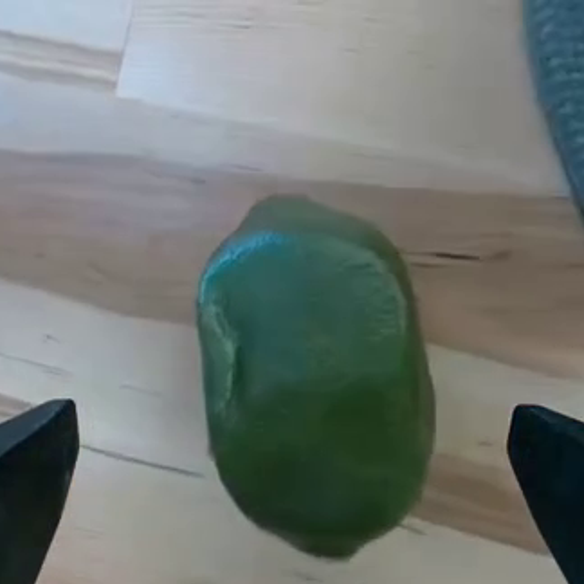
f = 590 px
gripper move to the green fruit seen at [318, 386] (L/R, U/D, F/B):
right: 2 mm / up: 7 mm / forward: 4 mm
